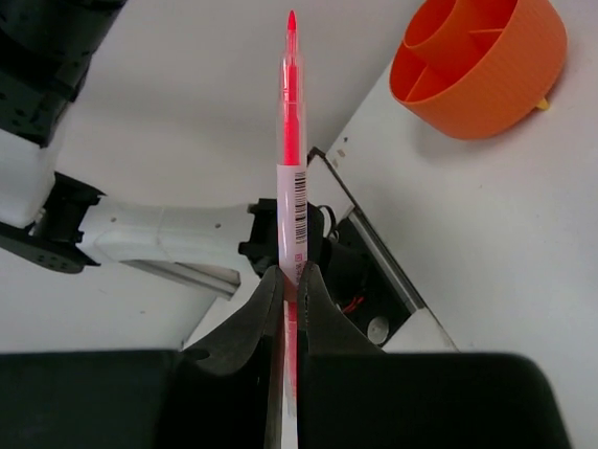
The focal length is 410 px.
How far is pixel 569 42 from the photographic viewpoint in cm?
37.1

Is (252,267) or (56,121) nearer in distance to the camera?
(56,121)

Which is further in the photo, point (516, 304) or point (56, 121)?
point (516, 304)

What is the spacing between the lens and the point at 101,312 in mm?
855

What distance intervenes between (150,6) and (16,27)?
419mm

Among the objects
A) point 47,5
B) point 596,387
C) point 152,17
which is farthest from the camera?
point 152,17

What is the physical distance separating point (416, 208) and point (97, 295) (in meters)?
0.669

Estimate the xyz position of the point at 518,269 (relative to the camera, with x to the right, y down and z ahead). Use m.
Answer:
(0.177, 0.036, 0.327)

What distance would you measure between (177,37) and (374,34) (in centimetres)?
30.5

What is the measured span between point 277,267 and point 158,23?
0.575 metres

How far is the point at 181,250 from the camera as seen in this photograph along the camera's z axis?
16.88 inches

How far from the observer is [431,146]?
47.9cm

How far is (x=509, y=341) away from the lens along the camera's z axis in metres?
0.310

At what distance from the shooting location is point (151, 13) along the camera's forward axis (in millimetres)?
579

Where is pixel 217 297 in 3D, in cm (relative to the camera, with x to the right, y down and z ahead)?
(-16.2, 14.7, 83.6)

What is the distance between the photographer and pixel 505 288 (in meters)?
0.330

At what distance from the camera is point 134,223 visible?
435 mm

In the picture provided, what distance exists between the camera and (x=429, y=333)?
1.231ft

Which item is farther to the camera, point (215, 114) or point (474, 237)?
point (215, 114)

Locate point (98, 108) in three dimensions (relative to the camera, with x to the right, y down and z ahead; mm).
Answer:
(-304, -177, 631)

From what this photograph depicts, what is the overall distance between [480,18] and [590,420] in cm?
32.2

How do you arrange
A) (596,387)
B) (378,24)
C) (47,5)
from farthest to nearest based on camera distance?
(378,24) → (596,387) → (47,5)

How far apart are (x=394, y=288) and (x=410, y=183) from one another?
0.424 ft
